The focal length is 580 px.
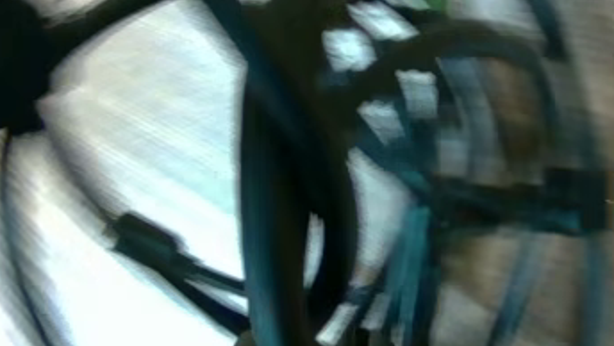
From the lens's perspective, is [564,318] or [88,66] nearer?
[564,318]

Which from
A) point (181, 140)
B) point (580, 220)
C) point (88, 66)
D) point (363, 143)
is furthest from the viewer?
point (88, 66)

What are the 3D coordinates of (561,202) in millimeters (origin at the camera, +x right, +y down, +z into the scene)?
(73, 8, 163)

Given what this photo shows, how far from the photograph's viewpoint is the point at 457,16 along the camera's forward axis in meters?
0.19

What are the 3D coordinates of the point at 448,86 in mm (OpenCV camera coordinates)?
(44, -27, 178)

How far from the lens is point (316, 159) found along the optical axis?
7.7 cm

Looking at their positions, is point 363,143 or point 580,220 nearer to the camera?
point 580,220

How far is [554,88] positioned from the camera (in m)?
0.17

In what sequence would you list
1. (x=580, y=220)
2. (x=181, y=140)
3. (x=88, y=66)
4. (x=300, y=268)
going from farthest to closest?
(x=88, y=66), (x=181, y=140), (x=580, y=220), (x=300, y=268)

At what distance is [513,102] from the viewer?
0.18m

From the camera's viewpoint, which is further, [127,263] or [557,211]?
[127,263]

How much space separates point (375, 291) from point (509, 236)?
0.05 m

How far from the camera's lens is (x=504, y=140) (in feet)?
0.58

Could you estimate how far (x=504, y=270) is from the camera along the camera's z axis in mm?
180

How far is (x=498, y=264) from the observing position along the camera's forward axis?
0.593ft

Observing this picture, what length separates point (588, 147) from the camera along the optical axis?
16.6cm

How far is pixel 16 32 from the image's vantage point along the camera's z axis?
8.7 cm

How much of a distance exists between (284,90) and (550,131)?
0.12 metres

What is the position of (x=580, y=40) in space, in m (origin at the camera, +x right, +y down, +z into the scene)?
(0.082, -0.040, 0.169)

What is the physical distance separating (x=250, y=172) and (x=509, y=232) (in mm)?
125

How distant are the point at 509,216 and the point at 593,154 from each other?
0.03 metres

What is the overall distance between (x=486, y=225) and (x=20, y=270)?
25.6 cm
